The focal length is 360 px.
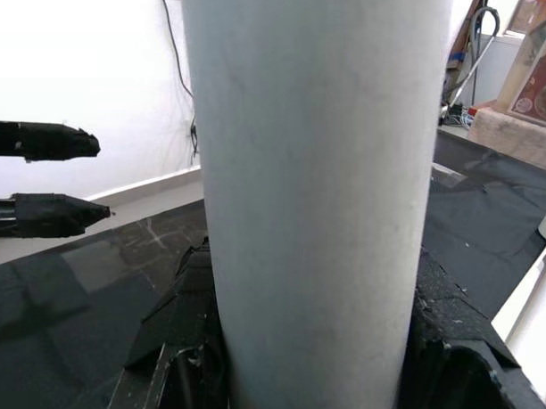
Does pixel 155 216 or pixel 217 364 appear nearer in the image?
pixel 217 364

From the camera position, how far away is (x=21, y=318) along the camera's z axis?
259 mm

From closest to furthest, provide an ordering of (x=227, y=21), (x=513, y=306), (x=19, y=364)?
(x=227, y=21) < (x=19, y=364) < (x=513, y=306)

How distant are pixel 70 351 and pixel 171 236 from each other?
0.462 ft

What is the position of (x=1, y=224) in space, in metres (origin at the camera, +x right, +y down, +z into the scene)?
(-0.148, 0.011, 0.195)

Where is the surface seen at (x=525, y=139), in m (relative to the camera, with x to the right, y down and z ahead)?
(0.650, -0.168, 0.937)

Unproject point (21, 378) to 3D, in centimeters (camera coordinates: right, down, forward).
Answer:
(-15.7, 10.9, 22.6)

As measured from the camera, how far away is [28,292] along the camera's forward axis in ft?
0.91

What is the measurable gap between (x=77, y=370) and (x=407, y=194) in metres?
0.26

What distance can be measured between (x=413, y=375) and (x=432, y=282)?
0.057 ft

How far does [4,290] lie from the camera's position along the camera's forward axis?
0.901 feet

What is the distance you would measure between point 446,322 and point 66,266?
1.054ft

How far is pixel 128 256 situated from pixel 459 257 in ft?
1.15

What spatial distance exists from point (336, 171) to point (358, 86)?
0.01 m

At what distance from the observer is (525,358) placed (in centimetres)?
27.6

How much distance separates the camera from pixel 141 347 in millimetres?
60

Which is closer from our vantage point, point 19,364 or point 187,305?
point 187,305

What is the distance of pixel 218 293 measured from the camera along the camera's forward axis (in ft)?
0.20

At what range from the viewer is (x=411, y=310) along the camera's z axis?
6.2 centimetres

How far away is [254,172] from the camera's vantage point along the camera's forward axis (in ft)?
0.17

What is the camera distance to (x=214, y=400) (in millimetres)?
63

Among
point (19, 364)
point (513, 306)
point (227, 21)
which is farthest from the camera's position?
point (513, 306)

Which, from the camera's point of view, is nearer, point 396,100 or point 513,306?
point 396,100
